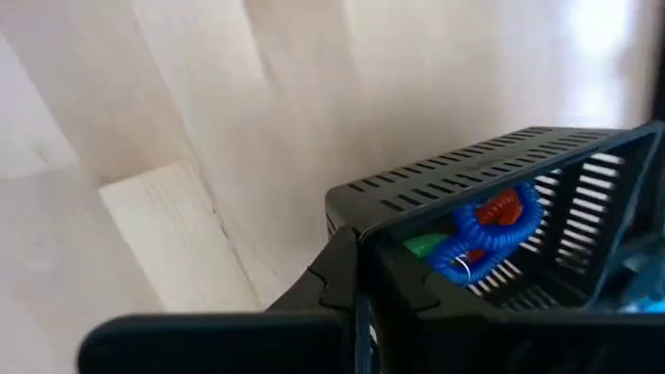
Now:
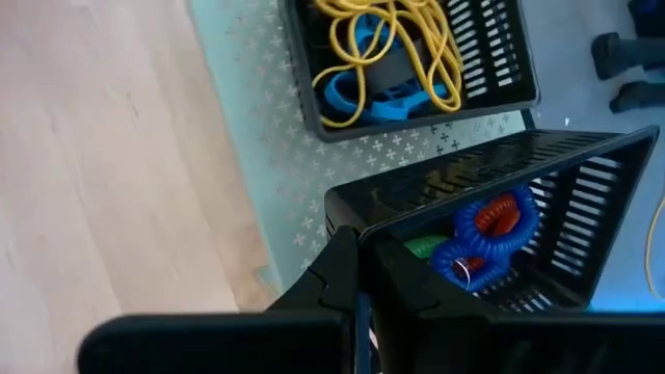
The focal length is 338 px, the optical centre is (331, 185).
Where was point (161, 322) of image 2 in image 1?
on the gripper
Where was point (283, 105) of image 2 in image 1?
out of view
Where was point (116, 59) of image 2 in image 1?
out of view
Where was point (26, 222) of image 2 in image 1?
out of view
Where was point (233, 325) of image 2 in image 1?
on the gripper
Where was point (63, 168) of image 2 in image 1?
out of view
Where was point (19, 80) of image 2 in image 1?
out of view
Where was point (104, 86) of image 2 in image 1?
out of view
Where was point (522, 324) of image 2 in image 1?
on the gripper
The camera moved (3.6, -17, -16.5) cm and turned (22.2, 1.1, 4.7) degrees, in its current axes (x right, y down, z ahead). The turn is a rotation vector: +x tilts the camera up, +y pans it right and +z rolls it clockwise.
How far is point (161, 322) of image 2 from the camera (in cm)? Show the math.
In image 1: it moves with the camera, so can't triangulate
Depth by eye ≈ 3.4 cm
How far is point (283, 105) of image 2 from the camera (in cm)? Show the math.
In image 1: out of view, so can't triangulate
Depth by eye ≈ 20.7 cm
